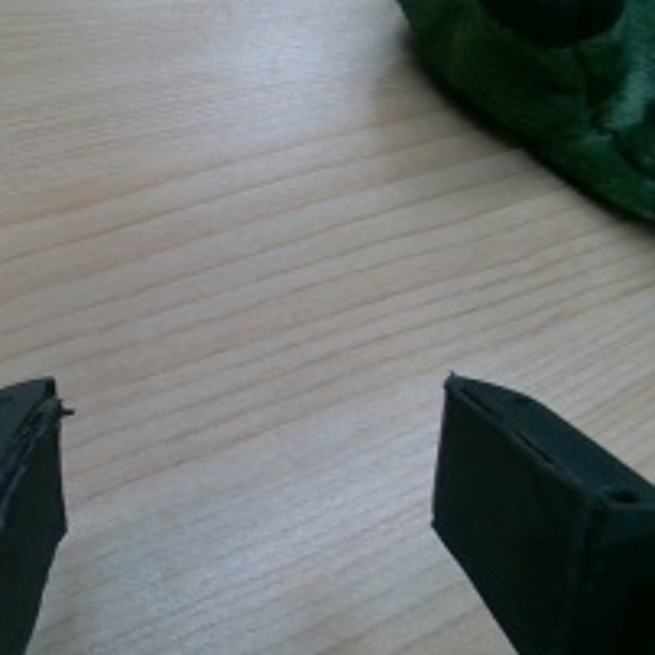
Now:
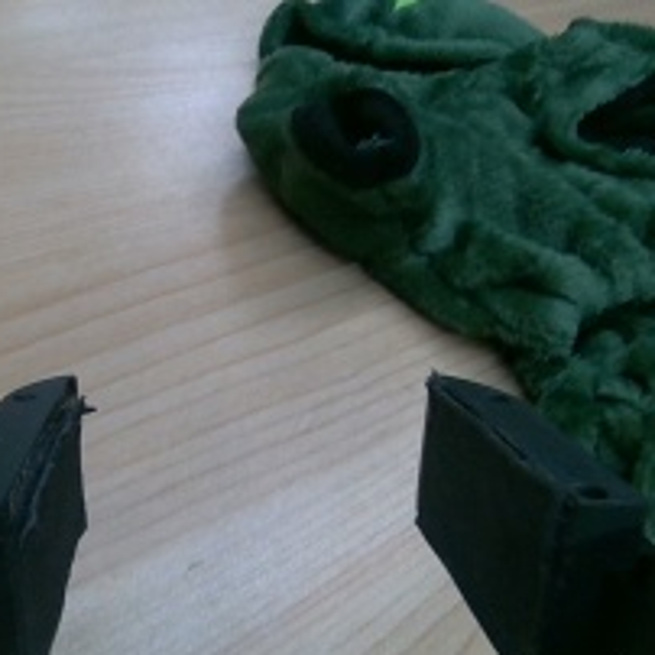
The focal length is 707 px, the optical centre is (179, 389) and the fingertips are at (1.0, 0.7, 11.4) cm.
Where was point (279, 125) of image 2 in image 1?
out of view
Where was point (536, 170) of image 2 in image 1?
out of view
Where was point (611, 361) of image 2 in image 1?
out of view
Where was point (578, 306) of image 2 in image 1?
out of view
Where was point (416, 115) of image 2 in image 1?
out of view
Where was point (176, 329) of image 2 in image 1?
[331, 203]
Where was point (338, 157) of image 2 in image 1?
[531, 8]
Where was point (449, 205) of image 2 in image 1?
[640, 78]
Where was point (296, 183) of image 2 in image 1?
[469, 51]
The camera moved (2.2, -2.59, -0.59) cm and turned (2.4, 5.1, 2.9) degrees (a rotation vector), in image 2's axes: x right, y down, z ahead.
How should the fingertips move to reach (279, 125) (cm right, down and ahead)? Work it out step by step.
In image 1: out of view, so can't triangulate
Depth ≈ 20.4 cm
Right of the camera = (x - centre x) * depth / focal length = (279 - 179) * 20.4 / 707 = 2.9 cm
Down from the camera = (y - centre y) * depth / focal length = (125 - 389) * 20.4 / 707 = -7.6 cm
From the fingertips = (right, down, depth) - fingertips = (2.9, -7.6, 20.4) - (1.0, 0.7, 11.4) = (1.9, -8.3, 9.0) cm
Would closing now pinch that exact spot? no
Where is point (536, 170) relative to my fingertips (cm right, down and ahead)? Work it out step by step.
In image 1: out of view, so can't triangulate
Depth ≈ 20.2 cm
Right of the camera = (x - centre x) * depth / focal length = (536 - 179) * 20.2 / 707 = 10.2 cm
Down from the camera = (y - centre y) * depth / focal length = (170 - 389) * 20.2 / 707 = -6.3 cm
From the fingertips = (right, down, depth) - fingertips = (10.2, -6.3, 20.2) - (1.0, 0.7, 11.4) = (9.2, -7.0, 8.8) cm
Would closing now pinch that exact spot? no
